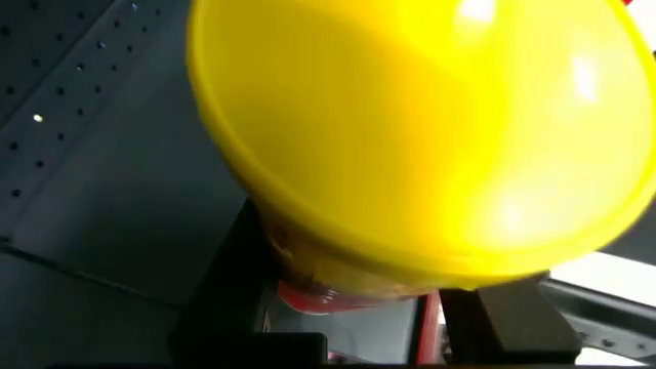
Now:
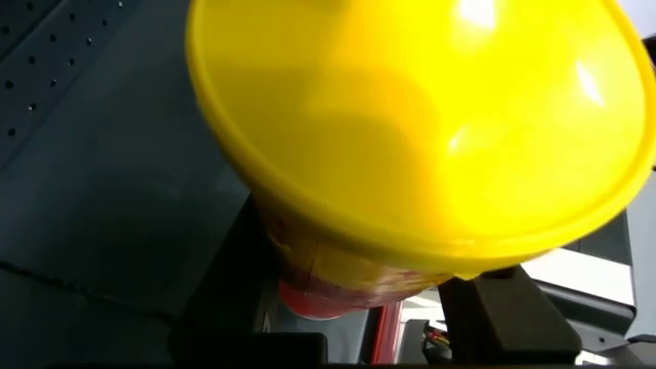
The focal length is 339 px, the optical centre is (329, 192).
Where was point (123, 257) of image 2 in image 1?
[171, 261]
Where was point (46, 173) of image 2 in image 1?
[94, 177]
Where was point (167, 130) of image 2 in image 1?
[209, 134]
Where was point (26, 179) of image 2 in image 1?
[74, 183]
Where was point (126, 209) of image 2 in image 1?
[172, 213]
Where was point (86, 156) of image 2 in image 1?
[131, 160]
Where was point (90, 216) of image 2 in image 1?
[138, 220]
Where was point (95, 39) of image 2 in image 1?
[136, 44]
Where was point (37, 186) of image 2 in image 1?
[85, 189]
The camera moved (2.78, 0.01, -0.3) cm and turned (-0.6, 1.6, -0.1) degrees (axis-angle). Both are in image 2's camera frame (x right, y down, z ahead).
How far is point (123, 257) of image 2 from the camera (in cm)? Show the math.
Match in image 1: (171, 261)
Lens distortion: small
Corrected for the turn = (171, 261) rotated by (0.6, -1.6, 0.1) degrees = (160, 258)
Shift in x = 160 − 123 = 37 px
Pixels from centre = 160 − 329 = -169 px
Depth = (focal length × move right − pixels from centre × move ahead) / shift = (339 × 2.78 − (-169) × (-0.3)) / 37 = (942.42 − 50.7) / 37 = 891.72 / 37 = 24.1 cm
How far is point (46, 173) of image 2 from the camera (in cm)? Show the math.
Match in image 1: (94, 177)
Lens distortion: small
Corrected for the turn = (94, 177) rotated by (0.6, -1.6, 0.1) degrees = (80, 173)
Shift in x = 80 − 46 = 34 px
Pixels from centre = 80 − 329 = -249 px
Depth = (focal length × move right − pixels from centre × move ahead) / shift = (339 × 2.78 − (-249) × (-0.3)) / 34 = (942.42 − 74.7) / 34 = 867.72 / 34 = 25.5 cm
